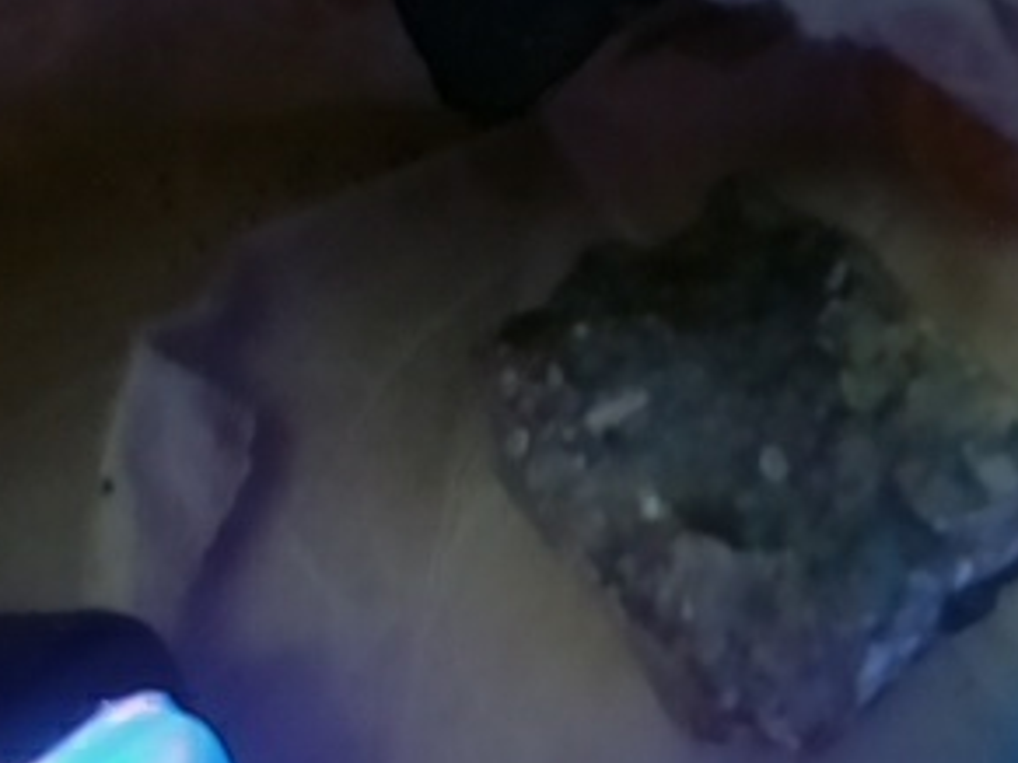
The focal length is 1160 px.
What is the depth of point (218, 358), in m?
0.083
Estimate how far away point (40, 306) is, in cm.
8.5
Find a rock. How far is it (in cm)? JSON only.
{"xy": [795, 484], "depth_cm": 6.2}
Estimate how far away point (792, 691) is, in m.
0.061
